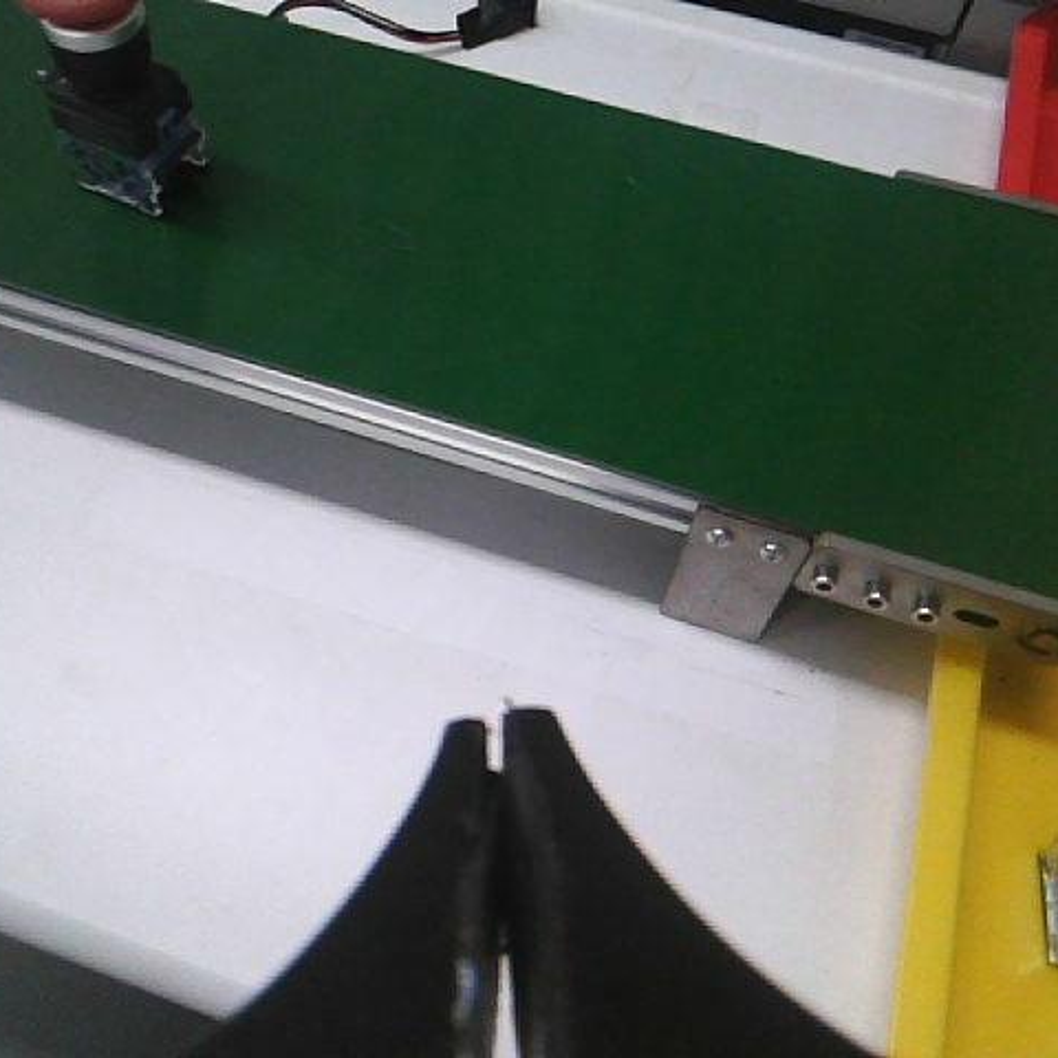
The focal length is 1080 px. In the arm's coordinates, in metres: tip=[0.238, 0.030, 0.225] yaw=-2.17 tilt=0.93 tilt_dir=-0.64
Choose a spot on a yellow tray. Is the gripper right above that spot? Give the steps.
Yellow tray: pixel (1023, 761)
Spot straight below the gripper: (481, 1051)
Offset right in the picture ≈ 0.170 m
Offset up in the picture ≈ 0.081 m
Picture right, in the arm's axes = (cos(yaw), sin(yaw)) = (cos(-2.17), sin(-2.17)) = (-0.564, -0.826)
Picture up, in the arm's axes = (-sin(yaw), cos(yaw)) = (0.826, -0.564)
Move = offset right × picture right + offset up × picture up = 0.170 × (-0.564, -0.826) + 0.081 × (0.826, -0.564) = (-0.029, -0.186) m
Target = tip + move = (0.238, 0.030) + (-0.029, -0.186) = (0.209, -0.156) m
Distance to move = √((-0.029)² + (-0.186)²) = 0.188 m
Lined up (within 0.02 m)? 0.188 ≥ 0.02, so no
